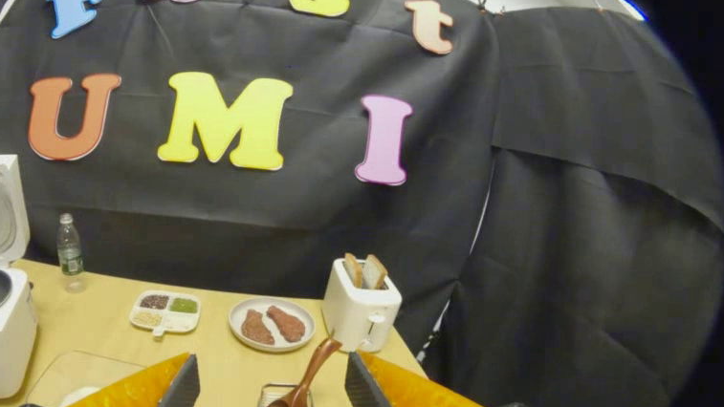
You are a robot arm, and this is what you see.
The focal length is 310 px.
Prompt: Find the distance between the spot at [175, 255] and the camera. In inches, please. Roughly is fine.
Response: Depth: 30 inches.

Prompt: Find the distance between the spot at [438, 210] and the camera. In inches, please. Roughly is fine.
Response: Depth: 42 inches.

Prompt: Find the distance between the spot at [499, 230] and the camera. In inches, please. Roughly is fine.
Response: Depth: 41 inches.

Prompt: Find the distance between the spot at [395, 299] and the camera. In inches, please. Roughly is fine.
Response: Depth: 24 inches.

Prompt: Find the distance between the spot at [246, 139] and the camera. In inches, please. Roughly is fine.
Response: Depth: 32 inches.

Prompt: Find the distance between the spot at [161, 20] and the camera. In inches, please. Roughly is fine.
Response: Depth: 25 inches.

